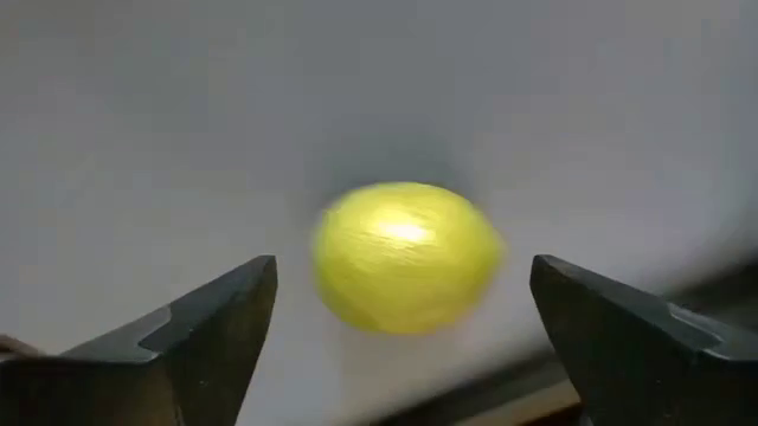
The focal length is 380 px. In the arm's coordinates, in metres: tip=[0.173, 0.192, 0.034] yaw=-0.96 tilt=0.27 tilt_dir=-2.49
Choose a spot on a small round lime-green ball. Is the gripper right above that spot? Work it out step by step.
Small round lime-green ball: pixel (405, 255)
Spot straight below the gripper: (415, 268)
Gap right in the picture ≈ -0.003 m
Gap up in the picture ≈ 0.003 m
Picture right, in the arm's axes = (cos(yaw), sin(yaw)) = (cos(-0.96), sin(-0.96)) = (0.574, -0.819)
Picture up, in the arm's axes = (-sin(yaw), cos(yaw)) = (0.819, 0.574)
Move = gap right × picture right + gap up × picture up = -0.003 × (0.574, -0.819) + 0.003 × (0.819, 0.574) = (0.001, 0.004) m
Goal = tip + move = (0.173, 0.192) + (0.001, 0.004) = (0.174, 0.196) m
Distance to move = √(0.001² + 0.004²) = 0.004 m
Lined up (within 0.02 m)? 0.004 < 0.02, so yes
